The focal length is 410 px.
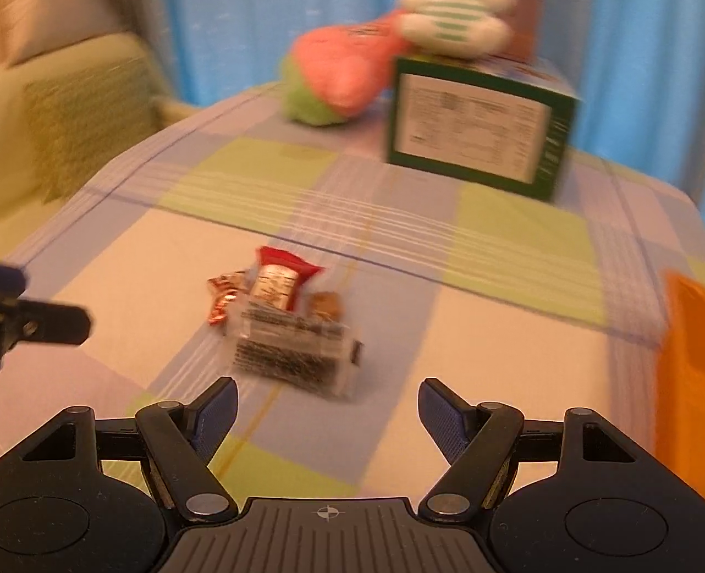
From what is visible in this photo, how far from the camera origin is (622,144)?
0.622 metres

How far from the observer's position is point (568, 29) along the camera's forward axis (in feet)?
1.608

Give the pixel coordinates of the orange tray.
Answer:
(701, 346)

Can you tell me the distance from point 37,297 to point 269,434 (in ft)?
0.832

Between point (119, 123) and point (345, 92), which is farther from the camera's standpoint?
point (119, 123)

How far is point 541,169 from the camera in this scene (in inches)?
16.04

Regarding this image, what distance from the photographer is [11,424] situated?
202 millimetres

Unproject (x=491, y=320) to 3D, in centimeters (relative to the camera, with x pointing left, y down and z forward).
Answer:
(-10.5, 2.6, 29.9)

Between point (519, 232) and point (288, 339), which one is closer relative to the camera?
point (288, 339)

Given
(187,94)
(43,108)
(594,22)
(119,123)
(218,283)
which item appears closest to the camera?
(218,283)

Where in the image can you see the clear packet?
(295, 352)

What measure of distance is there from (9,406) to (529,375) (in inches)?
14.75

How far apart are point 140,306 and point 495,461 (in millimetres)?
295

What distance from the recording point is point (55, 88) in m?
0.847

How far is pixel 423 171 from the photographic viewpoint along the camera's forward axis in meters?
0.458

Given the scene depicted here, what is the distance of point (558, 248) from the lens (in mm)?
367

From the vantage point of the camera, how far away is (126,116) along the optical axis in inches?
40.11

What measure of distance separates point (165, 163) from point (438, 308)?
0.376 m

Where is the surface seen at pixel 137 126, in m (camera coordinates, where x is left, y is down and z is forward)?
(0.646, -0.489, 1.064)
